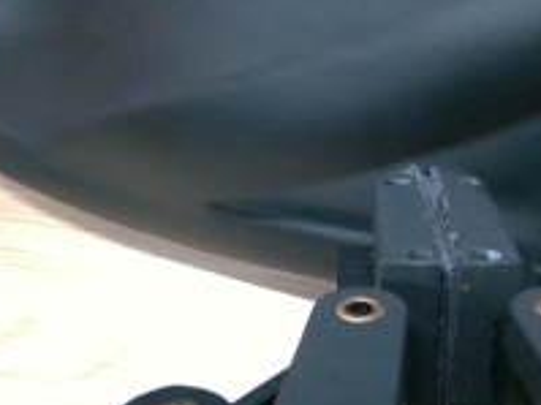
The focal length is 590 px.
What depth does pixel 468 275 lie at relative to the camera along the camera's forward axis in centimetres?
7.4

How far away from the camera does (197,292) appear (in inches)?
6.49

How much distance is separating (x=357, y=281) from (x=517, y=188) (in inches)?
2.07

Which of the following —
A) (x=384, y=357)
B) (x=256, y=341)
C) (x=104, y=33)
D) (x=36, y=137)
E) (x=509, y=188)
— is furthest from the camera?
(x=104, y=33)

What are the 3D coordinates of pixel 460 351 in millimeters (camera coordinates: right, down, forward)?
(26, 20, 77)

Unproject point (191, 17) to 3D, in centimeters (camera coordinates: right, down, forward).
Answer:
(-2.5, -6.0, 19.7)

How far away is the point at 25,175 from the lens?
0.187m

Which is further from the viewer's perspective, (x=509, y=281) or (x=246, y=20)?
(x=246, y=20)

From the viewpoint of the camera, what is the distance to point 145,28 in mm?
199

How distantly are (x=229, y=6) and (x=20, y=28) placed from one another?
72 millimetres

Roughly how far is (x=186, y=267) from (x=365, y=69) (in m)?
0.094

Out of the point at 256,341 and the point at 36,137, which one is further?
the point at 36,137

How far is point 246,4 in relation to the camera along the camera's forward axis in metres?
0.194

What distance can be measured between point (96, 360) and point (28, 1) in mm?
130

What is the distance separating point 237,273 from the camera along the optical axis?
0.163 metres

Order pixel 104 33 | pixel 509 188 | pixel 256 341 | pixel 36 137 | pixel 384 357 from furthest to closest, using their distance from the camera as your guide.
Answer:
1. pixel 104 33
2. pixel 36 137
3. pixel 256 341
4. pixel 509 188
5. pixel 384 357

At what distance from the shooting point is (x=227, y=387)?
150mm

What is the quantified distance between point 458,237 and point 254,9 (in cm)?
13.4

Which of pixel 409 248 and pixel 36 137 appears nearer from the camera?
pixel 409 248

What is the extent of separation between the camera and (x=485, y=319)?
75mm

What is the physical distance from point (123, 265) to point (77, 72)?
0.208 ft

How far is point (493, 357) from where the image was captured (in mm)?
76

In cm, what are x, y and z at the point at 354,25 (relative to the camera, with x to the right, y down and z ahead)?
(2.6, -5.3, 17.5)
